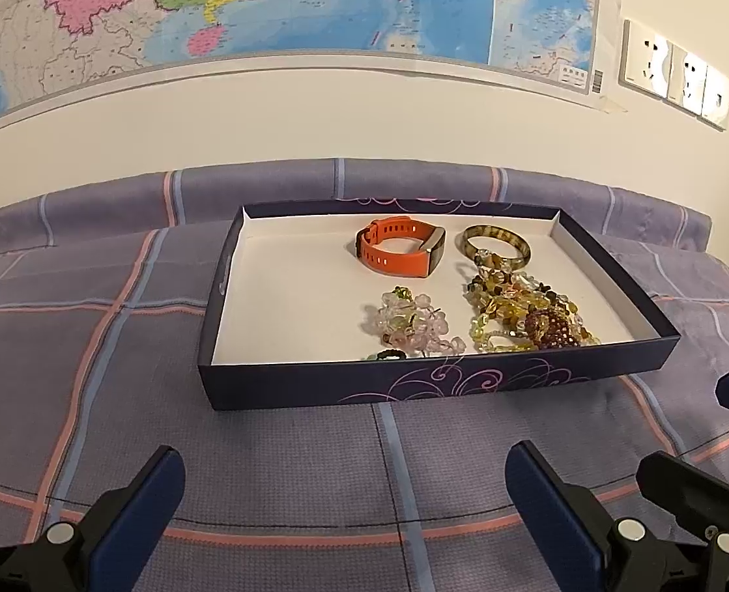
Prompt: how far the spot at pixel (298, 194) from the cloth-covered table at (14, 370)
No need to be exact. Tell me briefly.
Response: 11 inches or so.

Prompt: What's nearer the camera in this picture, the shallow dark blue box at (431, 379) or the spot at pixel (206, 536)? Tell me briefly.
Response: It looks like the spot at pixel (206, 536) is nearer.

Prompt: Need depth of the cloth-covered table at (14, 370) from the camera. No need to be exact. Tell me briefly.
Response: Depth: 7 inches.

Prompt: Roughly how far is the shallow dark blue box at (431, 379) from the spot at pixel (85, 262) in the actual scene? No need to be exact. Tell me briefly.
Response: 12 inches or so.

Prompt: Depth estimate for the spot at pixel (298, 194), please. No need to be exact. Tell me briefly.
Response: Roughly 15 inches.

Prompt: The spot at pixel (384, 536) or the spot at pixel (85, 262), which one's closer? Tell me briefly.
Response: It looks like the spot at pixel (384, 536) is nearer.

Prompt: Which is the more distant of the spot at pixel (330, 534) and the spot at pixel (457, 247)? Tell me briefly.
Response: My answer is the spot at pixel (457, 247).

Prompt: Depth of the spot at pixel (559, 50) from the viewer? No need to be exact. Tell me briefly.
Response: Roughly 13 inches from the viewpoint.

